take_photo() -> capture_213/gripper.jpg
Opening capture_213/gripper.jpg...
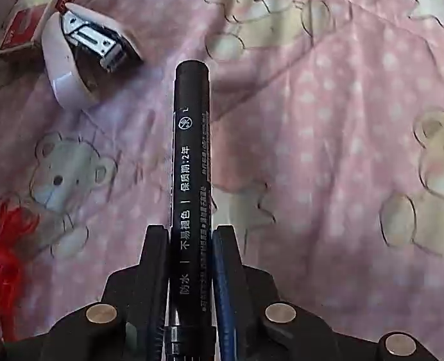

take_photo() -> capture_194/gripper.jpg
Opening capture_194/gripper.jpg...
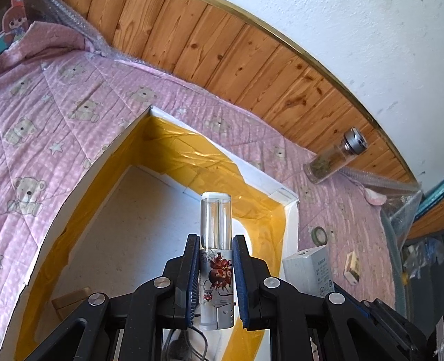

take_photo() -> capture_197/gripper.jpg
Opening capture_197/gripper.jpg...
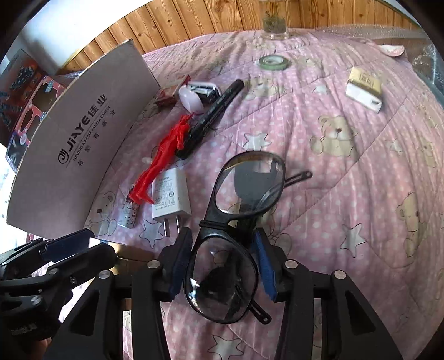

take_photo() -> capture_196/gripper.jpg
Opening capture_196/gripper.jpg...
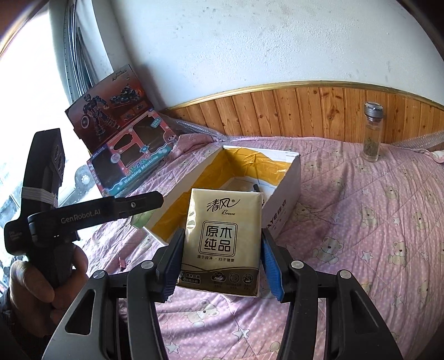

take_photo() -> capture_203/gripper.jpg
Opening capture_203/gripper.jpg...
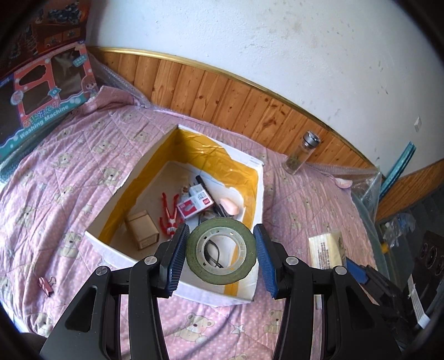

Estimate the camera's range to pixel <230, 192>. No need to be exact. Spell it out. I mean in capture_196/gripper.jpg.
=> five inches
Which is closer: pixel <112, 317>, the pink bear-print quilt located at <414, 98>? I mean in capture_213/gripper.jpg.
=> pixel <112, 317>
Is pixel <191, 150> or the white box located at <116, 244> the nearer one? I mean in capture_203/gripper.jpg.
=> the white box located at <116, 244>
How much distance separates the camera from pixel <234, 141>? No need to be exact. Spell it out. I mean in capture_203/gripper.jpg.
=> twenty-six inches
